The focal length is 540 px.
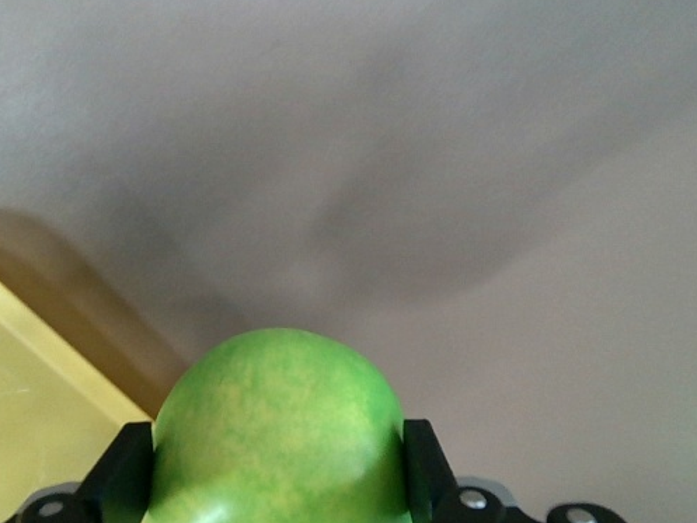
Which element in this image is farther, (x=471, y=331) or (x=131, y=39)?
(x=471, y=331)

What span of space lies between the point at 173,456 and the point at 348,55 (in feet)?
0.515

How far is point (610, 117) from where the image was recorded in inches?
9.31

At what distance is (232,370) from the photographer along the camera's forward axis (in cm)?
15.6

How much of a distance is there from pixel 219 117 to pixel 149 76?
31 mm

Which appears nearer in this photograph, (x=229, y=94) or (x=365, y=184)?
(x=229, y=94)

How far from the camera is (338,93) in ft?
0.717

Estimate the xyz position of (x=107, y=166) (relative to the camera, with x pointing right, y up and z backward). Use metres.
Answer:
(-0.103, 0.041, -0.223)

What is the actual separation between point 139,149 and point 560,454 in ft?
0.983

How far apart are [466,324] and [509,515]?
0.174 meters

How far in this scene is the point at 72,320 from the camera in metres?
0.259

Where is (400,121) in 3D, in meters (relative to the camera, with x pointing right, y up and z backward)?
(0.022, 0.059, -0.227)

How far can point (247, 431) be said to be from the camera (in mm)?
140

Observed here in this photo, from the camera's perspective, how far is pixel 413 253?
26.0 cm

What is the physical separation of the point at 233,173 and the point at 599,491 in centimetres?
31.4

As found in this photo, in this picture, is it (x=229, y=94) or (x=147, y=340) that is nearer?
(x=229, y=94)

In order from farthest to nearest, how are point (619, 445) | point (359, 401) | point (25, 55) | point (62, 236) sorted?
1. point (619, 445)
2. point (62, 236)
3. point (25, 55)
4. point (359, 401)

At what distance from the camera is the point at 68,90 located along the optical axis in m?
0.206

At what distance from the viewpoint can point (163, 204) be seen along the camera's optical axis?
0.768ft

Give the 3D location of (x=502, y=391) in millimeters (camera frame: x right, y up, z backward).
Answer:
(86, -73, -312)

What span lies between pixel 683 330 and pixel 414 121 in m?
0.194

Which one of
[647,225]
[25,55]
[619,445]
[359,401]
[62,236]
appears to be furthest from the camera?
[619,445]

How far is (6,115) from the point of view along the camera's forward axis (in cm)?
20.8
